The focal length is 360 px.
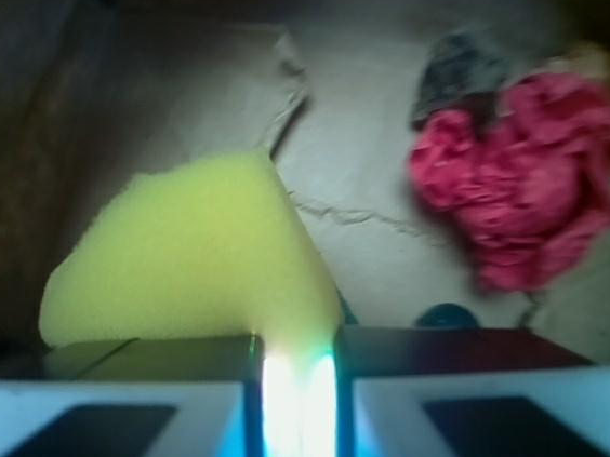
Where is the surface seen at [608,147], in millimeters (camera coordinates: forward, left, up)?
(110, -97, 26)

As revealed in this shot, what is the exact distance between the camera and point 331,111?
13.9 centimetres

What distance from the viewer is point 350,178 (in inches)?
5.40

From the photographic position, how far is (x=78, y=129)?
139 mm

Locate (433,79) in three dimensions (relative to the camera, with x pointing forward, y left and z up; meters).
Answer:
(0.137, -0.049, 0.057)

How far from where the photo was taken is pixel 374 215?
136 millimetres

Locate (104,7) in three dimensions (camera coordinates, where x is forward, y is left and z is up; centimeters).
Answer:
(14.2, 8.6, 9.5)

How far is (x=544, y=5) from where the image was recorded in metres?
0.135

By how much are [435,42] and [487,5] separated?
0.029 meters

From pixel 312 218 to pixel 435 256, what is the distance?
48mm

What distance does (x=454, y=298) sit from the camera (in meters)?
0.133

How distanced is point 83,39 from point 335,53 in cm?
10.7

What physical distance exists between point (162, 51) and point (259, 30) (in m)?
0.040

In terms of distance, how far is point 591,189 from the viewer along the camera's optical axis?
110 millimetres

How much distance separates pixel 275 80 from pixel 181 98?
0.038 m

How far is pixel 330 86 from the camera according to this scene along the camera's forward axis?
139 mm

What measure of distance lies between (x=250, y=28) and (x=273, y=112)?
3.7 centimetres

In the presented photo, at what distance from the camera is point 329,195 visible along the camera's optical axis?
137 mm
